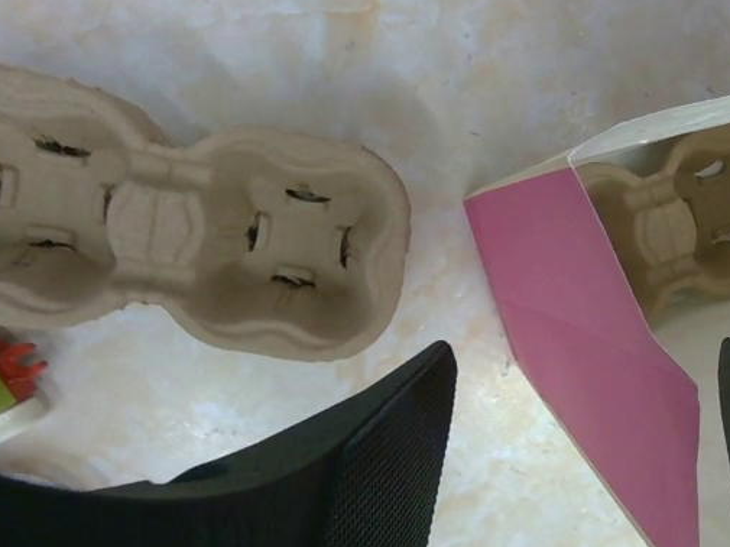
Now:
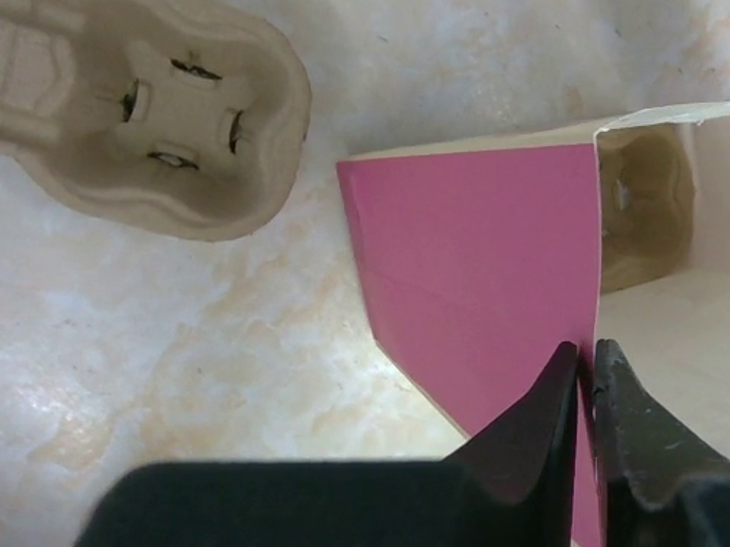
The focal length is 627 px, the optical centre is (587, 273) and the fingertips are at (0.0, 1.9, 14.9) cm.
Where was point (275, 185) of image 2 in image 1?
[382, 304]
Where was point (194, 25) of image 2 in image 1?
[301, 164]
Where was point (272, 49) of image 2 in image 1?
[370, 175]
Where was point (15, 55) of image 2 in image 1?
[156, 216]
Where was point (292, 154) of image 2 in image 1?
[396, 269]
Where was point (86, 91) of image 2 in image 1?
[215, 235]
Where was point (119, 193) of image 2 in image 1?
[247, 325]
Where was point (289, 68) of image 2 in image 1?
[388, 189]
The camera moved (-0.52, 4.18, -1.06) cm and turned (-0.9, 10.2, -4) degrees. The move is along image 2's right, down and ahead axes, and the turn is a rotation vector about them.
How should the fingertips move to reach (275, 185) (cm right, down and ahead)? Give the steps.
Same point in image 1: (382, 304)
Lens distortion: small
Without the rotation = (382, 304) rotated by (0.9, -10.2, 4) degrees = (248, 277)
Disparity in y = 277 - 185 = 92 px
Pixels from centre = 277 - 273 = 4 px
Depth = (focal length * move down - pixels from centre * move ahead) / disparity = (627 * 4.18 - 4 * (-1.06)) / 92 = (2620.86 - (-4.24)) / 92 = 2625.1 / 92 = 28.5 cm
Right of the camera = (x - centre x) * depth / focal length = (275 - 587) * 28.5 / 627 = -14.2 cm
Down from the camera = (y - centre y) * depth / focal length = (185 - 273) * 28.5 / 627 = -4.0 cm
From the fingertips = (right, down, depth) - fingertips = (-14.2, -4.0, 28.5) - (0.0, 1.9, 14.9) = (-14.2, -5.9, 13.6) cm
Between the fingers? no
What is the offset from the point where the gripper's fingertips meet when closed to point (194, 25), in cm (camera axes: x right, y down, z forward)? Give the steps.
Same point in image 1: (301, 164)
Lens distortion: small
Without the rotation = (301, 164) rotated by (0.9, -10.2, 4) degrees = (161, 116)
Disparity in y = 116 - 25 = 91 px
Pixels from centre = 116 - 273 = -157 px
Depth = (focal length * move down - pixels from centre * move ahead) / disparity = (627 * 4.18 - (-157) * (-1.06)) / 91 = (2620.86 - 166.42) / 91 = 2454.44 / 91 = 27.0 cm
Right of the camera ~ -17.2 cm
Down from the camera ~ -10.8 cm
From the fingertips = (right, down, depth) - fingertips = (-17.2, -10.8, 27.0) - (0.0, 1.9, 14.9) = (-17.2, -12.7, 12.1) cm
Between the fingers? no
